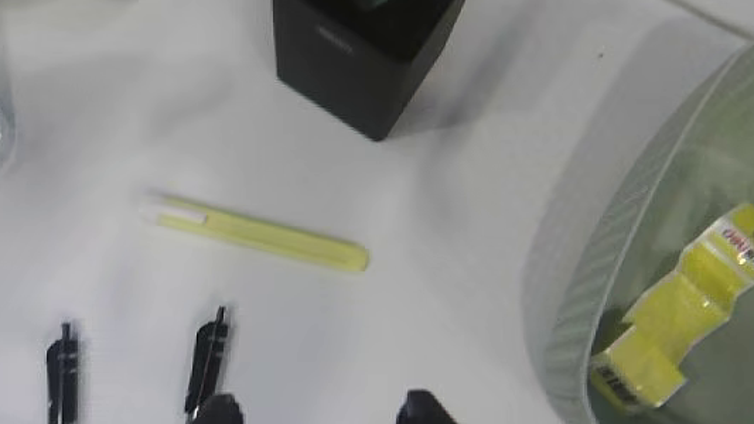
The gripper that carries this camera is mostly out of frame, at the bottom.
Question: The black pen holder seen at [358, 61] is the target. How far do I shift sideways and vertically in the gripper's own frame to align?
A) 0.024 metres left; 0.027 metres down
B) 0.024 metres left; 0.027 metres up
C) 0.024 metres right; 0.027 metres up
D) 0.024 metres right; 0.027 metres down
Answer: C

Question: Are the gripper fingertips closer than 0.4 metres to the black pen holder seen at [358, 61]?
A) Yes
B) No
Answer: A

